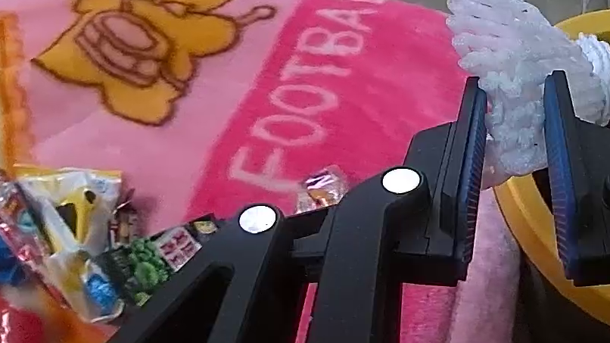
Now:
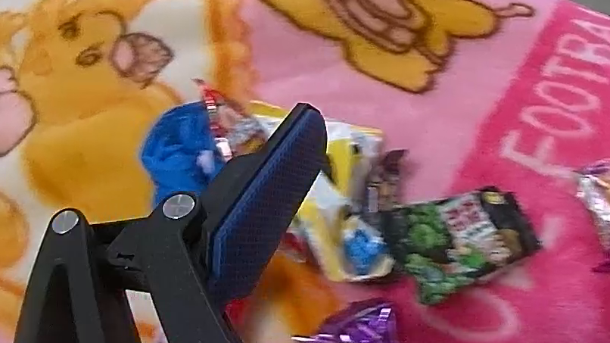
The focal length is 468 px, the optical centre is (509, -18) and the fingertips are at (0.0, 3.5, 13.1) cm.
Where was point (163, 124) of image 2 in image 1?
out of view
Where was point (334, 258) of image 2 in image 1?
[78, 302]
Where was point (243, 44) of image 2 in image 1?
[23, 109]
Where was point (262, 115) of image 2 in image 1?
[24, 176]
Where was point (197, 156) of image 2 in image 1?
out of view
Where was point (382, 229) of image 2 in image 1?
[108, 271]
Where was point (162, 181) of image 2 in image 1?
out of view
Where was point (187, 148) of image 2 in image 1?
out of view
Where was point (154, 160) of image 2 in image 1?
out of view
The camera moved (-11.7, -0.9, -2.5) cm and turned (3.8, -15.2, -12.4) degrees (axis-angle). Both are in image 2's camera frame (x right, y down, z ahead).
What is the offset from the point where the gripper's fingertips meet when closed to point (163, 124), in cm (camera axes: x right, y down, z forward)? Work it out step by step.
Same point in image 1: out of view, so can't triangulate
Depth ≈ 18.1 cm
Right of the camera ≈ -17.6 cm
Down from the camera ≈ 7.2 cm
From the fingertips = (right, down, depth) - fingertips = (-17.6, 7.2, 18.1) - (0.0, 3.5, 13.1) = (-17.6, 3.7, 5.0) cm
Is that point where the fingertips would close? no
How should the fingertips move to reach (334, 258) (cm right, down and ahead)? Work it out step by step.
Same point in image 1: (78, 302)
Lens distortion: too large to triangulate
Depth ≈ 16.8 cm
Right of the camera ≈ -7.7 cm
Down from the camera ≈ 12.1 cm
From the fingertips = (right, down, depth) - fingertips = (-7.7, 12.1, 16.8) - (0.0, 3.5, 13.1) = (-7.7, 8.6, 3.7) cm
Is that point where the fingertips would close? no
